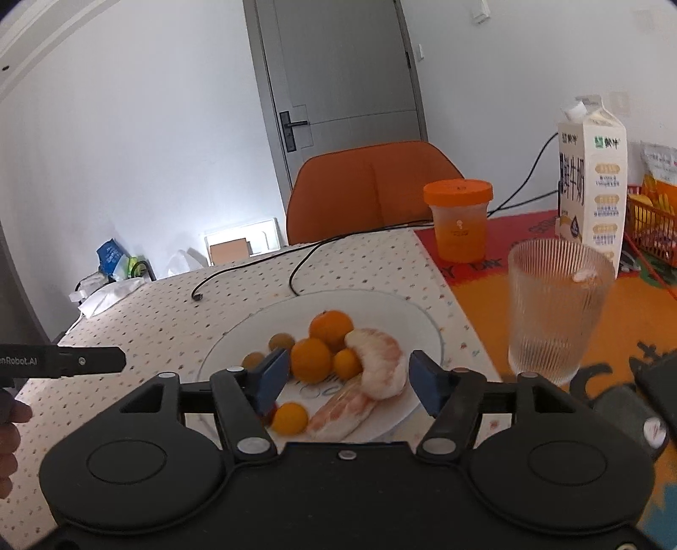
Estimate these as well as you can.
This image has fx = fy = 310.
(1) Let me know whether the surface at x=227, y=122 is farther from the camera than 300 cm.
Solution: No.
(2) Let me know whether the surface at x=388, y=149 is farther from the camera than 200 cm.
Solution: No.
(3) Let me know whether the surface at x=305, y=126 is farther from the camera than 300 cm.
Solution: No.
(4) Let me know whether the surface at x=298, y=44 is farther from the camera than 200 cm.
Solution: No.
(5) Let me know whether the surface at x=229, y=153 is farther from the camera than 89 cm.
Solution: Yes.
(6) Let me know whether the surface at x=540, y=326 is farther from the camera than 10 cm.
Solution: Yes.
